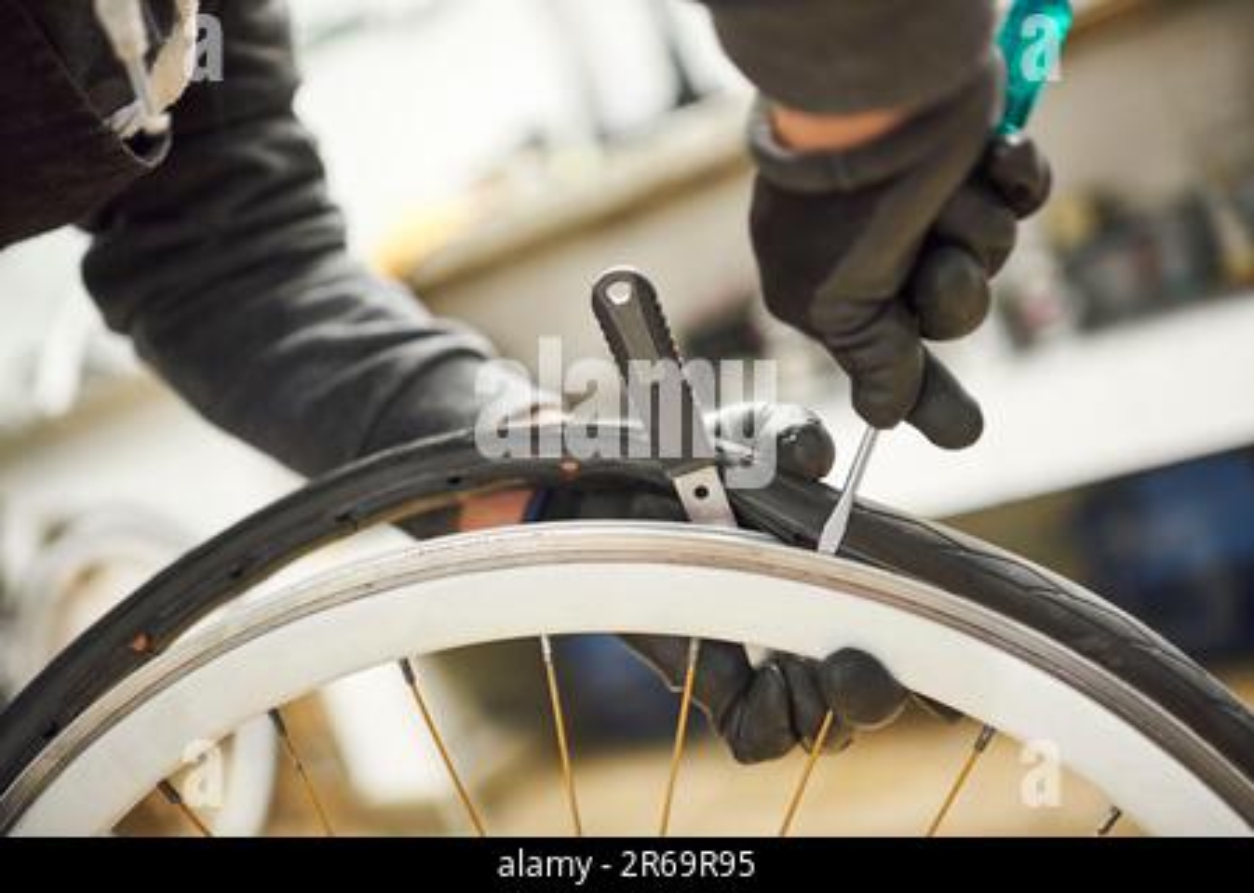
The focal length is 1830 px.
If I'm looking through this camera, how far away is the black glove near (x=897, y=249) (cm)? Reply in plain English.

The distance between the lens and the black glove near (x=897, y=249) is 81 cm.

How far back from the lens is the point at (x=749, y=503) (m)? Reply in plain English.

The point at (x=749, y=503) has a depth from the camera of 0.90 m.

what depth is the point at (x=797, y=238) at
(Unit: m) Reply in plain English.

Seen from the camera, the point at (x=797, y=238) lies at a depth of 0.83 m.

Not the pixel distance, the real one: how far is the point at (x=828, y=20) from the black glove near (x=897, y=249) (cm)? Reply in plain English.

Measured in 3D, the distance from the point at (x=828, y=20) to the black glove near (x=897, y=249) is 11 cm.

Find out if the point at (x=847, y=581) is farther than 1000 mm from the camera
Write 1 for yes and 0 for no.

0

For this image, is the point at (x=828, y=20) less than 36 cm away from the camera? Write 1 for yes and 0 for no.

0

